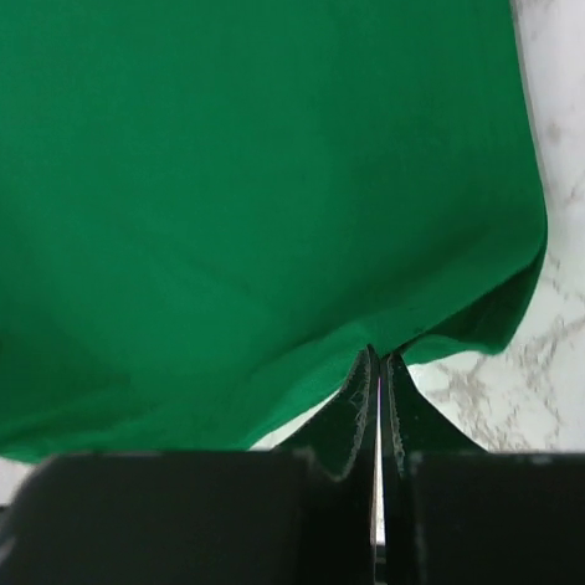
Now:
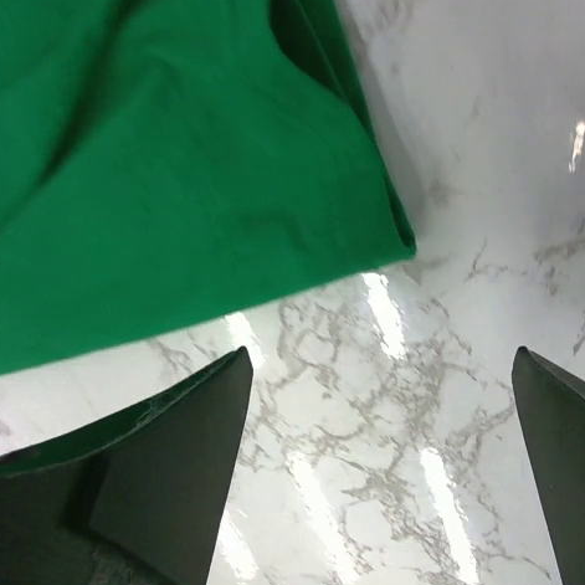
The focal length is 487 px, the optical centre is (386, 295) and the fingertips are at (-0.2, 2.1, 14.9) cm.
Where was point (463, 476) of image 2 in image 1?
[535, 380]
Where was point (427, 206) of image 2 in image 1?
[545, 144]
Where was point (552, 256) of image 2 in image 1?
out of view
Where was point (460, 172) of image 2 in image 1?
[571, 118]
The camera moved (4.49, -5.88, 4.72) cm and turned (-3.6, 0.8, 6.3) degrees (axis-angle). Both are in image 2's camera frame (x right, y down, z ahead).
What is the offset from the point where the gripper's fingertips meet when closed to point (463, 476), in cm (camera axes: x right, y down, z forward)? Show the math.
Match in image 1: (535, 380)
Lens distortion: small
Without the rotation = (535, 380) rotated by (3.6, -0.8, -6.3) degrees = (533, 332)
Shift in y = 332 - 476 = -144 px
Pixels from centre = 332 - 295 = 37 px
Depth = (focal length × move down - pixels from centre × move ahead) / shift = (487 × (-5.88) - 37 × 4.72) / (-144) = (-2863.56 - 174.64) / (-144) = -3038.2 / (-144) = 21.1 cm
Right of the camera = (x - centre x) × depth / focal length = (463 - 386) × 21.1 / 487 = 3.3 cm
Down from the camera = (y - centre y) × depth / focal length = (476 - 295) × 21.1 / 487 = 7.8 cm
From the fingertips = (right, down, depth) - fingertips = (3.3, 7.8, 21.1) - (-0.2, 2.1, 14.9) = (3.5, 5.7, 6.2) cm
Between the fingers? no
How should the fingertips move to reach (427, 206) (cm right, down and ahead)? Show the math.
Match in image 1: (545, 144)
Lens distortion: small
Without the rotation = (545, 144) rotated by (3.6, -0.8, -6.3) degrees = (522, 94)
Shift in y = 94 - 206 = -112 px
Pixels from centre = 94 - 295 = -201 px
Depth = (focal length × move down - pixels from centre × move ahead) / shift = (487 × (-5.88) - (-201) × 4.72) / (-112) = (-2863.56 - (-948.72)) / (-112) = -1914.84 / (-112) = 17.1 cm
Right of the camera = (x - centre x) × depth / focal length = (427 - 386) × 17.1 / 487 = 1.4 cm
Down from the camera = (y - centre y) × depth / focal length = (206 - 295) × 17.1 / 487 = -3.1 cm
From the fingertips = (right, down, depth) - fingertips = (1.4, -3.1, 17.1) - (-0.2, 2.1, 14.9) = (1.6, -5.2, 2.2) cm
Between the fingers? no
